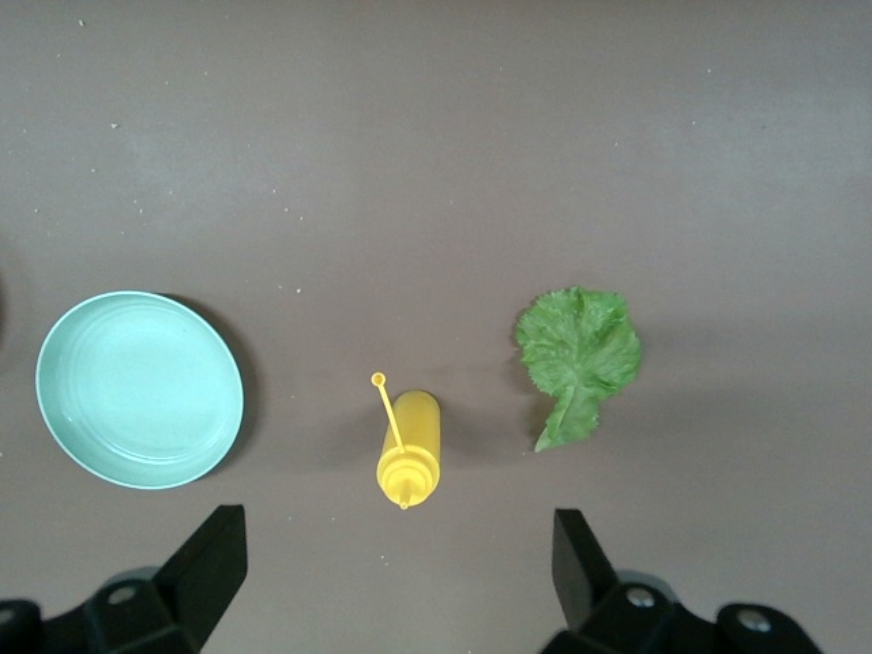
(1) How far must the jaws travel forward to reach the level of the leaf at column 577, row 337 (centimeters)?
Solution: 34.5
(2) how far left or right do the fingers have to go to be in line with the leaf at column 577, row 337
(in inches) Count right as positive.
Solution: 5.8
